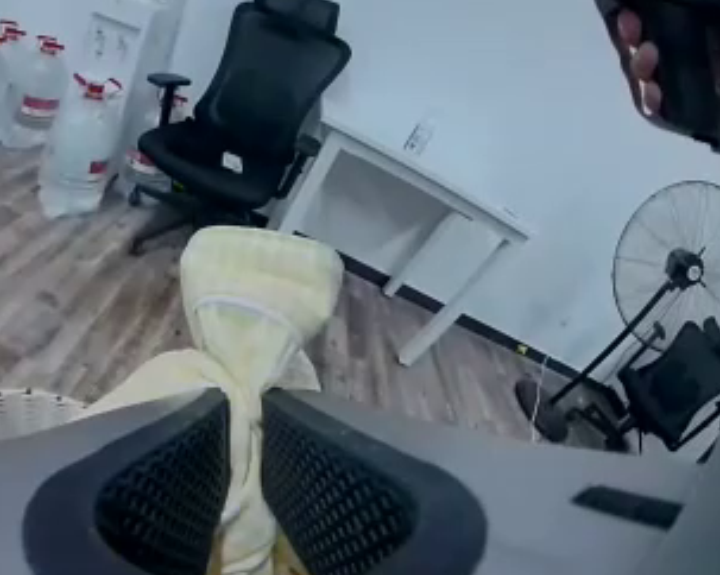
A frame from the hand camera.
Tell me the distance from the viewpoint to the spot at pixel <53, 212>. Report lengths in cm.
104.1 centimeters
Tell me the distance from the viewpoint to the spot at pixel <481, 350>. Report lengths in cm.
212.0 centimeters
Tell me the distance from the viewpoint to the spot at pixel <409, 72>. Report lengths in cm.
153.3 centimeters
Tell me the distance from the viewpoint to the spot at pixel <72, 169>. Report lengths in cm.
100.6 centimeters
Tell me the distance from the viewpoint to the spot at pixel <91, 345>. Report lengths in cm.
86.2 centimeters
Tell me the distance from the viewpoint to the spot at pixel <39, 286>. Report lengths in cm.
84.4 centimeters
